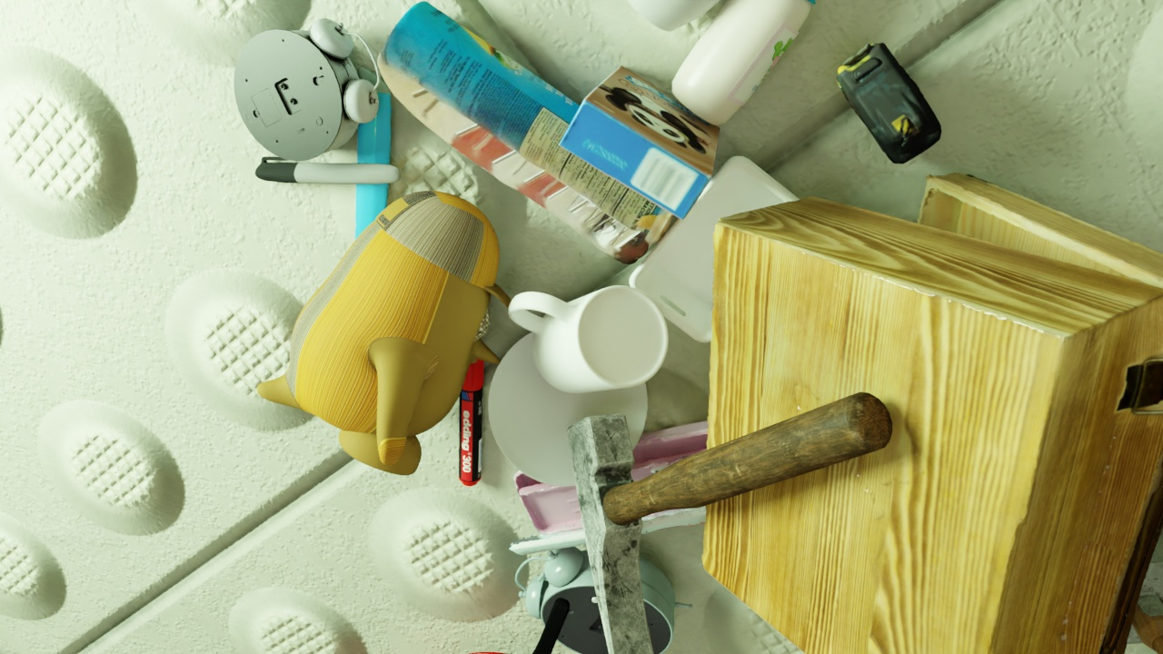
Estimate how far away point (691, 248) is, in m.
0.59
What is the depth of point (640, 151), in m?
0.53
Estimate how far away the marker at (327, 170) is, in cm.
66.1
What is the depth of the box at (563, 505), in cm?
70.9
